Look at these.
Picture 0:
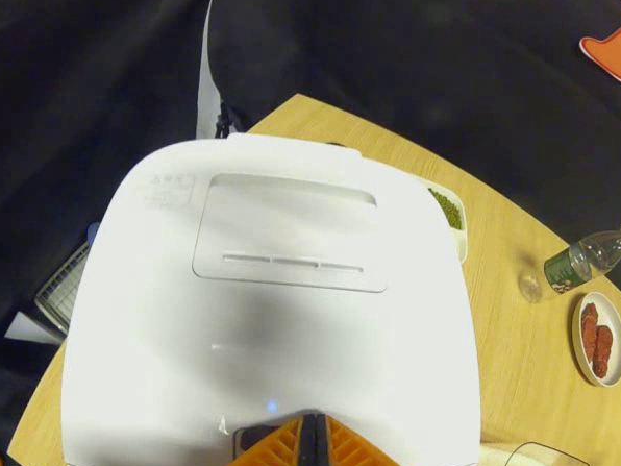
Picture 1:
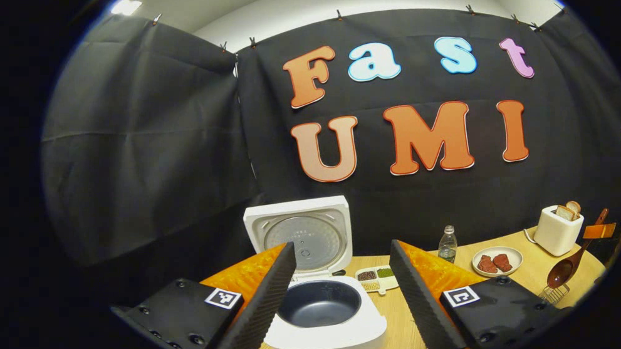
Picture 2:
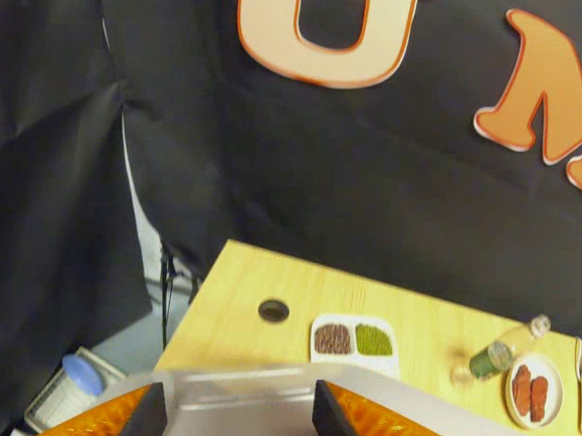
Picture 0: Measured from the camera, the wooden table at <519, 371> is 33.9 centimeters away.
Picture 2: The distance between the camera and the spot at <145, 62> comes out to 52.8 centimeters.
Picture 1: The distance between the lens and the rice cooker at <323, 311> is 42.1 centimeters.
